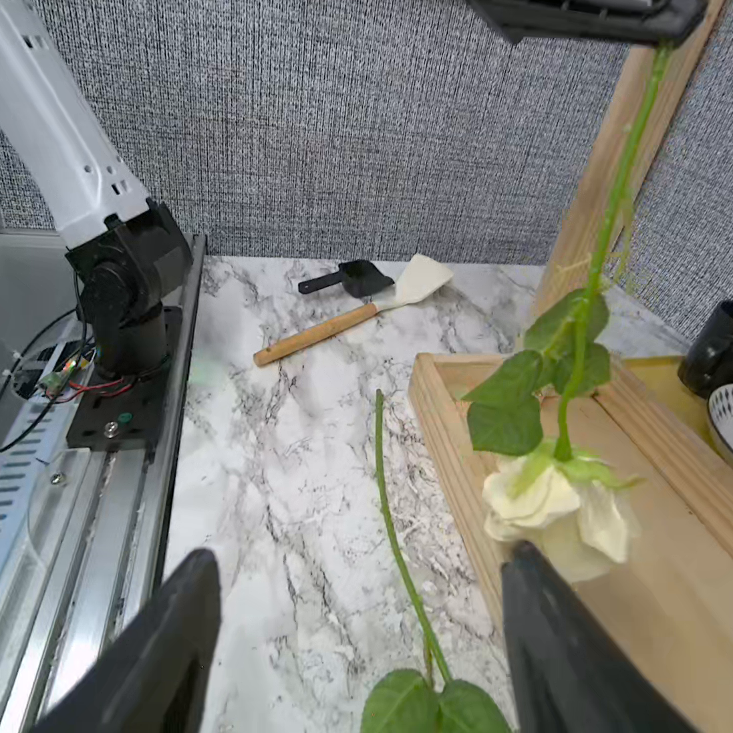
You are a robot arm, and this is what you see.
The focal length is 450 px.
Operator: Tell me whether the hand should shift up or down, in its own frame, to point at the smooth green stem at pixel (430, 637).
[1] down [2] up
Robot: 1
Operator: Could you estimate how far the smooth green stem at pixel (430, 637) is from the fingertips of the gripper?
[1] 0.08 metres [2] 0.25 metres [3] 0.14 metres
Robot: 2
